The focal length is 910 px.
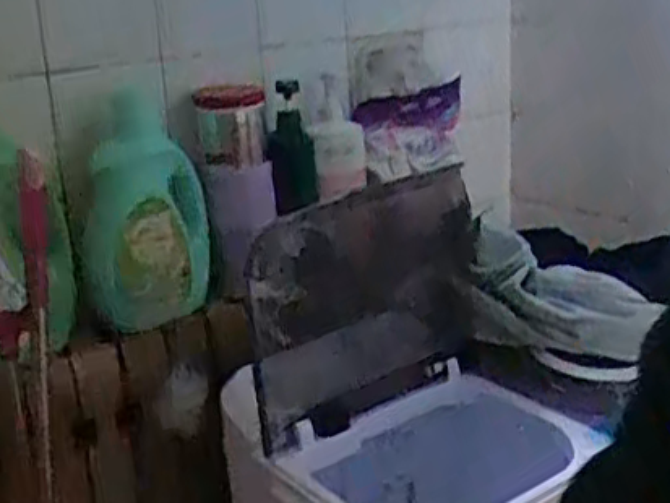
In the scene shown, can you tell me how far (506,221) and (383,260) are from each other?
51.3cm

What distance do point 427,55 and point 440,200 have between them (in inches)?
17.15

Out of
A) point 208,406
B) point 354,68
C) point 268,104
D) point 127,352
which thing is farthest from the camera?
point 354,68

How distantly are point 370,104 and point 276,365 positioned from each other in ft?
1.712

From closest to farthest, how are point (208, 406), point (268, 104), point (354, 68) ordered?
point (208, 406)
point (268, 104)
point (354, 68)

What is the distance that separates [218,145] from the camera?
1.238 m

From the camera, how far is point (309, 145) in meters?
1.503

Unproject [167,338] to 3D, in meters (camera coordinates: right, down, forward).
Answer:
(-0.199, 0.104, 1.087)

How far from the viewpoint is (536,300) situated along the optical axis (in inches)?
45.14

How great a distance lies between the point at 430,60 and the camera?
163.9cm

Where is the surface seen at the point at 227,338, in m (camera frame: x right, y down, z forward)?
(-0.144, 0.117, 1.231)

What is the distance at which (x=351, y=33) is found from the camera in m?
1.528

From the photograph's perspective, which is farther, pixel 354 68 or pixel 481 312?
pixel 354 68

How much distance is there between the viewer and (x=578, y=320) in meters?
1.111

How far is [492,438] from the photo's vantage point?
3.972 ft

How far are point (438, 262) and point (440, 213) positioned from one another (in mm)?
76

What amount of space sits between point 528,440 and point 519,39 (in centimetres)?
83.5

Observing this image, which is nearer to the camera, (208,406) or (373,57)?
(208,406)

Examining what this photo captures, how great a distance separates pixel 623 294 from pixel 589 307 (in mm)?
46

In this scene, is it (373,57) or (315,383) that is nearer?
(315,383)

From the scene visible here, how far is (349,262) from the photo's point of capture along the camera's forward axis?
1.153 m

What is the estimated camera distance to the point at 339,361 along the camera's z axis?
1256 millimetres

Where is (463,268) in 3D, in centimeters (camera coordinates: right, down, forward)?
(19.6, 2.6, 140.3)
